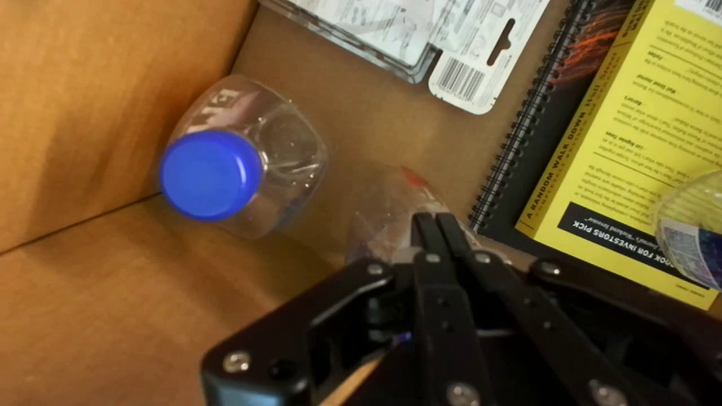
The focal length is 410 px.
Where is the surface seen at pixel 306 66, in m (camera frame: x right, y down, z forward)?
(-0.041, -0.099, 0.299)

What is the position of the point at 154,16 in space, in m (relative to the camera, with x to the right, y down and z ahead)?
(-0.092, -0.082, 0.182)

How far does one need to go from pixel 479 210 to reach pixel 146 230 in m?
0.225

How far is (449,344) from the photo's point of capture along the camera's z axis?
0.083 metres

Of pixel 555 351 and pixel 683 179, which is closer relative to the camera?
pixel 555 351

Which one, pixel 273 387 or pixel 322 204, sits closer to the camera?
pixel 273 387

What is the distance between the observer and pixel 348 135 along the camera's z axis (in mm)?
309

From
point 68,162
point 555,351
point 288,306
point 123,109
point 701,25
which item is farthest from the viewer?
point 701,25

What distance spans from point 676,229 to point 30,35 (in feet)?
1.056

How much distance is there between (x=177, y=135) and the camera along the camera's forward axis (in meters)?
0.182

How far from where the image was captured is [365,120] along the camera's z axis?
307 millimetres

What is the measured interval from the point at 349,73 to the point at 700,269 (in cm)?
25.4

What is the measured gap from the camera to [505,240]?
0.316 m

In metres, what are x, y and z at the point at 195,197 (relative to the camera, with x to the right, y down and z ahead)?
(-0.054, -0.002, 0.134)

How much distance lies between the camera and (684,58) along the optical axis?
261 millimetres

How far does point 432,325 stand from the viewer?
0.090 metres

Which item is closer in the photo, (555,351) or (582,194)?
(555,351)

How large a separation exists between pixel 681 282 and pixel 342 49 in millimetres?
288

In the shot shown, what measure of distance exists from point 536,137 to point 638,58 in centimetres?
7.6

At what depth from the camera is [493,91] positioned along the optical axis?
0.279m

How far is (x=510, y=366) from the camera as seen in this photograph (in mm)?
87

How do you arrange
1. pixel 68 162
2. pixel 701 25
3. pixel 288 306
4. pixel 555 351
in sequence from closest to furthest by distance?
pixel 555 351 < pixel 288 306 < pixel 68 162 < pixel 701 25

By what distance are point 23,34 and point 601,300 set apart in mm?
180
